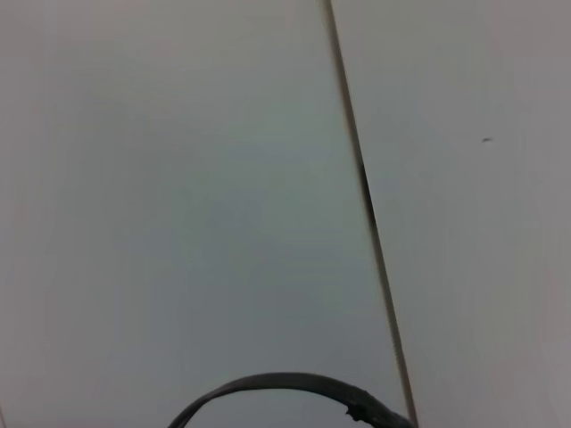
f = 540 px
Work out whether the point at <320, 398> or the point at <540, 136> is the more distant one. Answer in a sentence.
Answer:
Measured from the camera, the farther of the point at <320, 398> and the point at <540, 136> is the point at <320, 398>.
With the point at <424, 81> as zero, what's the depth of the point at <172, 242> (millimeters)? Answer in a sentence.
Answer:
The distance from the camera to the point at <172, 242> exceeds that to the point at <424, 81> by 90 mm.
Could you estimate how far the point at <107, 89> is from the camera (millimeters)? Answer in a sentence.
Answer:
The distance between the lens and the point at <107, 89> is 416 mm.
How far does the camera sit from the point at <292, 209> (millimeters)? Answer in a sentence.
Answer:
Looking through the camera, the point at <292, 209> is about 385 mm away.
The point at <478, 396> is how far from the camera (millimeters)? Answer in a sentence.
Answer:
The depth of the point at <478, 396> is 368 mm.
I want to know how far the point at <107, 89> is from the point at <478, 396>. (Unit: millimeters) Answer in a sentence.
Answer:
From the point at <107, 89> to the point at <478, 396> it is 348 mm.
